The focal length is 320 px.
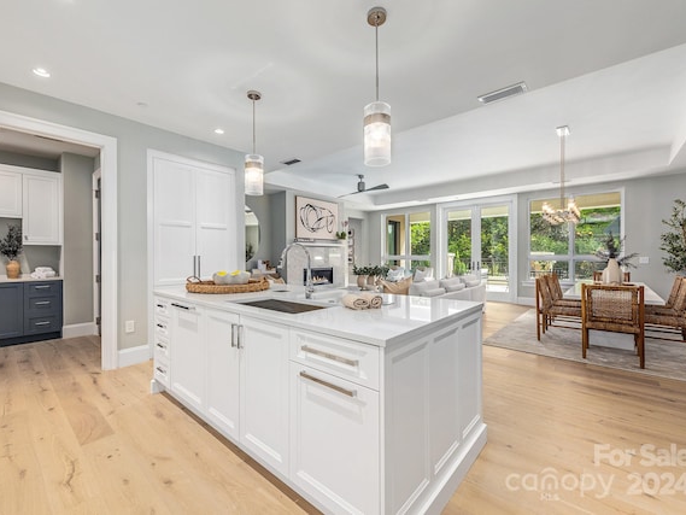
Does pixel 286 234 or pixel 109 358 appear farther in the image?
pixel 286 234

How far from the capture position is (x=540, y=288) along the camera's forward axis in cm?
406

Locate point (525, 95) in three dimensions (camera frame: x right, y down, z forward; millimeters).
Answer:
(1881, -1675, 3417)

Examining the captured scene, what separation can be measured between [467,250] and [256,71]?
7.09 metres

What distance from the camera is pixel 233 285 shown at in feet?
7.96

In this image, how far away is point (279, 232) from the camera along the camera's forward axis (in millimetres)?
7310

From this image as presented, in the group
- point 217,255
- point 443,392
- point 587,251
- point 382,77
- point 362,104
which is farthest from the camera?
point 587,251

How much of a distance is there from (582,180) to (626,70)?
3.85 meters

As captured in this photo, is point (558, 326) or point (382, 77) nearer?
point (382, 77)

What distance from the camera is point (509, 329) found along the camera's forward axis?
15.8ft

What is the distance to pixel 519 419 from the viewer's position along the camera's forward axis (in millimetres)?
2278

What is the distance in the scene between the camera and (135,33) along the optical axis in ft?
6.77

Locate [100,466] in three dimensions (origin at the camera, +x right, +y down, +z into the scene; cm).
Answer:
(-133, 114, 172)

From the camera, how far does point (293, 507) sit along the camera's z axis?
4.81 ft

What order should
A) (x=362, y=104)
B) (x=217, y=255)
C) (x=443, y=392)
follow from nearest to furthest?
(x=443, y=392)
(x=362, y=104)
(x=217, y=255)

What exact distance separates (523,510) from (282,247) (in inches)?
252

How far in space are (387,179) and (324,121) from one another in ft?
13.5

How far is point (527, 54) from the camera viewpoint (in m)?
2.31

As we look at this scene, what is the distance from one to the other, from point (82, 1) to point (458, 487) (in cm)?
330

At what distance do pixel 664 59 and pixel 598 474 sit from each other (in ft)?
10.8

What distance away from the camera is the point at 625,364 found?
10.9ft

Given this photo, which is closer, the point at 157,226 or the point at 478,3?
the point at 478,3

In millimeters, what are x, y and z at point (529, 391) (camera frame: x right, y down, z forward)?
(1548, 1114, 2741)
